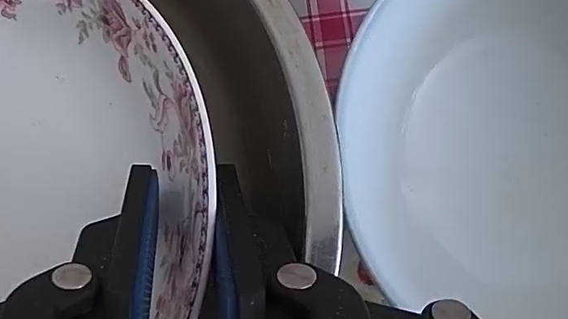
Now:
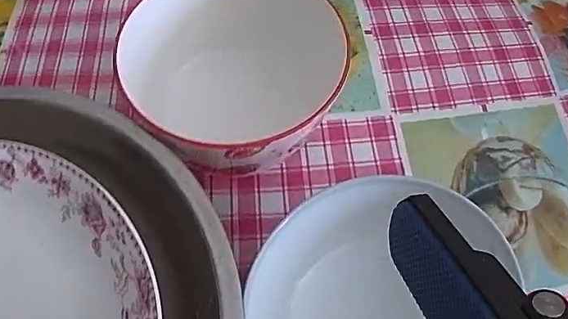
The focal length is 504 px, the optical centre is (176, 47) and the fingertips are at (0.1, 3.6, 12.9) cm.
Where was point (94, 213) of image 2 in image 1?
[116, 20]
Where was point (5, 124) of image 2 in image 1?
out of view
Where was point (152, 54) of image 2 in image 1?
out of view
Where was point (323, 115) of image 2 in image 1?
out of view
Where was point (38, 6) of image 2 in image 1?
out of view
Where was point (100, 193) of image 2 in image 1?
out of view
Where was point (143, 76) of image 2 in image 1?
out of view
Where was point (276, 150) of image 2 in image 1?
out of view
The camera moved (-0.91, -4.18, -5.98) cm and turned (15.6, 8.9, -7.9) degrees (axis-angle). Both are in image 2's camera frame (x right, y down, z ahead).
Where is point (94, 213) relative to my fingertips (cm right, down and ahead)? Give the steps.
In image 1: (116, 20)
Lens distortion: small
Without the rotation = (116, 20) rotated by (-15.6, -8.9, 7.9) degrees = (27, 146)
Disparity in x = 27 - 94 = -67 px
Pixels from centre = 27 - 176 = -149 px
Depth = (focal length · move right - pixels from centre · move ahead) / disparity = (504 · (-0.91) - (-149) · (-5.98)) / (-67) = (-458.64 - 891.02) / (-67) = -1349.66 / (-67) = 20.1 cm
Right of the camera ≈ -3.4 cm
Down from the camera ≈ 7.0 cm
Offset = (right, down, depth) - fingertips = (-3.4, 7.0, 20.1) - (0.1, 3.6, 12.9) = (-3.5, 3.4, 7.2) cm
Is that point where the fingertips would close? no
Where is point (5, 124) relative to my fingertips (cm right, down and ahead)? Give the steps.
In image 1: out of view, so can't triangulate
Depth ≈ 23.9 cm
Right of the camera ≈ -8.5 cm
Down from the camera ≈ 3.9 cm
Offset = (right, down, depth) - fingertips = (-8.5, 3.9, 23.9) - (0.1, 3.6, 12.9) = (-8.6, 0.3, 11.0) cm
Is that point where the fingertips would close? no
